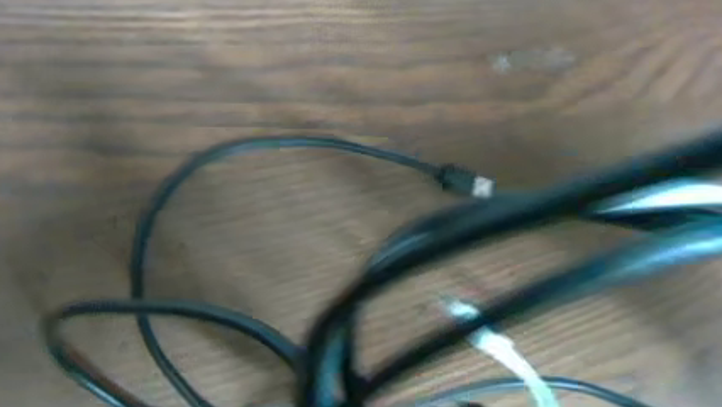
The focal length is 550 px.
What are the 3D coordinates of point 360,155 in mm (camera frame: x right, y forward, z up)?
(-1, 311, 26)

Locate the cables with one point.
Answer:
(324, 362)

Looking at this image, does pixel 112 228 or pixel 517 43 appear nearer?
pixel 112 228

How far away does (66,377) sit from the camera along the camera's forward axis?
20.6cm

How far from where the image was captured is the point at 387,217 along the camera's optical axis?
12.03 inches

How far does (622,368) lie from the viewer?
347 millimetres

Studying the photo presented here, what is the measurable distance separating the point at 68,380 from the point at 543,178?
0.301 metres

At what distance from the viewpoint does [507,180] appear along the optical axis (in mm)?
357

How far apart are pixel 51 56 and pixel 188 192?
89 millimetres

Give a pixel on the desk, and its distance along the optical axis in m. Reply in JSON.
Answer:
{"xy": [19, 92], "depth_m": 0.237}

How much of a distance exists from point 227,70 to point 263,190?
0.226ft

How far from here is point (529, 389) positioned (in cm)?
30.9

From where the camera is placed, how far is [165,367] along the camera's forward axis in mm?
225

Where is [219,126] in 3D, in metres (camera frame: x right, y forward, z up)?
(-0.072, 0.278, 0.039)

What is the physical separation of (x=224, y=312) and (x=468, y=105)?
0.684 feet

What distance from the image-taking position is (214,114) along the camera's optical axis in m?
0.278

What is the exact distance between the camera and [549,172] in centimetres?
37.8

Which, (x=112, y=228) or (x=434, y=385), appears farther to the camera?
(x=434, y=385)

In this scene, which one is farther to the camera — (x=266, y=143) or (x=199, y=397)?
(x=266, y=143)
